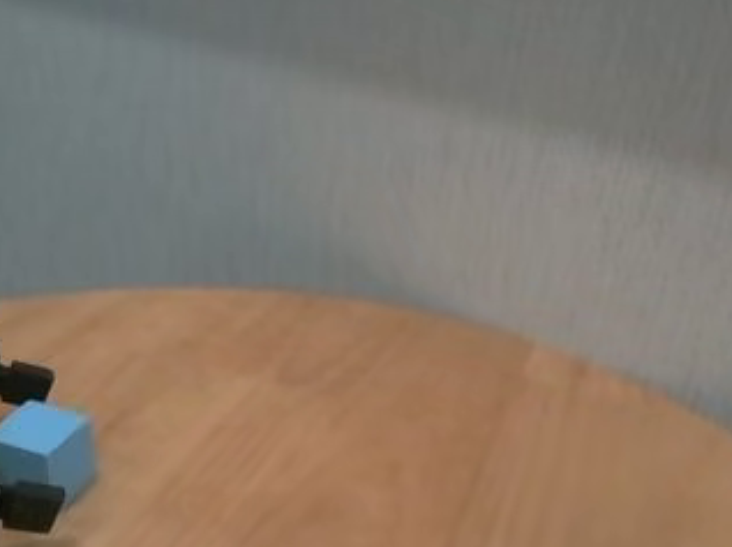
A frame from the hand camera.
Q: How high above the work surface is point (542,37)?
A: It's 16.2 cm up.
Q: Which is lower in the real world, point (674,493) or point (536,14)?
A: Point (674,493) is lower.
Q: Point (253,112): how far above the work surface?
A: It's 8.7 cm up.
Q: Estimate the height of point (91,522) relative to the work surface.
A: It's 0.0 cm up.
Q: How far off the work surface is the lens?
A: It's 24.4 cm up.
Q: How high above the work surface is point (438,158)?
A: Its height is 8.9 cm.
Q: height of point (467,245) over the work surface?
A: Its height is 4.4 cm.
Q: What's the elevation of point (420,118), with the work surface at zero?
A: Its height is 10.9 cm.
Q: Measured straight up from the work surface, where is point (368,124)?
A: It's 9.8 cm up.
